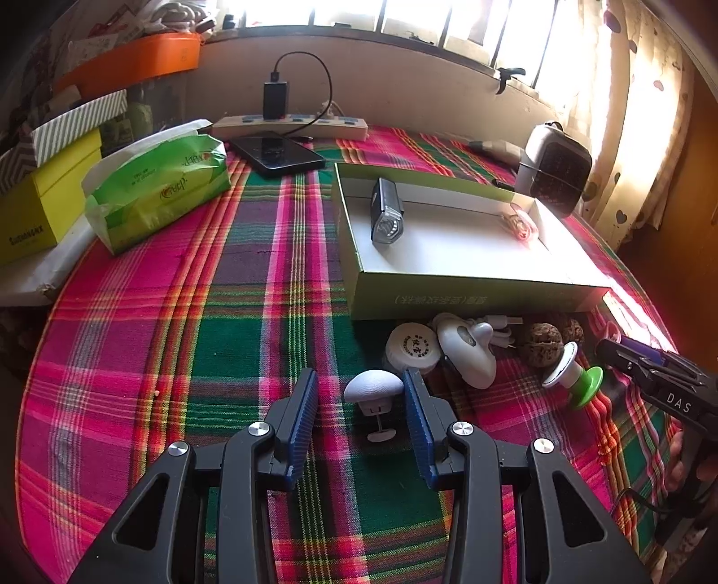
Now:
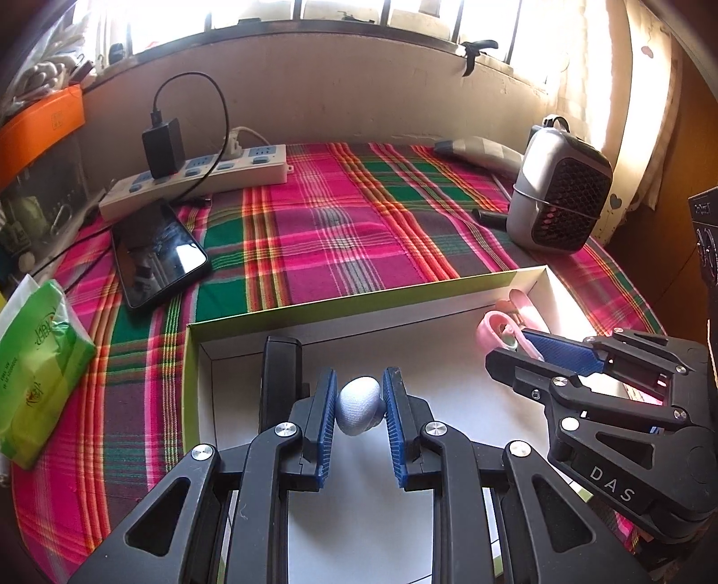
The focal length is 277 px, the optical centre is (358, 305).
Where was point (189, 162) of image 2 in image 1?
[290, 115]
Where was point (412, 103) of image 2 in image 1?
[454, 110]
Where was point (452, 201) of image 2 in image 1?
[478, 174]
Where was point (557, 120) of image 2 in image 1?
[553, 124]
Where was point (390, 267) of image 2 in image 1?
hidden
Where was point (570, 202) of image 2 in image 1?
[558, 173]
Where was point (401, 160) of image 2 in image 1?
[443, 147]
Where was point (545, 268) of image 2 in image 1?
[535, 200]
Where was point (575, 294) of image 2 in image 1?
hidden
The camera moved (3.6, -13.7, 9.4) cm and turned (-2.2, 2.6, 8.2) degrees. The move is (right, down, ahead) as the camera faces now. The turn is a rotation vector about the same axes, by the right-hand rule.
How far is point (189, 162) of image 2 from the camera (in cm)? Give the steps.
In image 1: (290, 115)
Lens distortion: too large to triangulate
Estimated depth ≈ 27.1 cm
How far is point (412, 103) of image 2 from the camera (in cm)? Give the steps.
In image 1: (454, 110)
Lens distortion: too large to triangulate
Estimated depth ≈ 39.0 cm
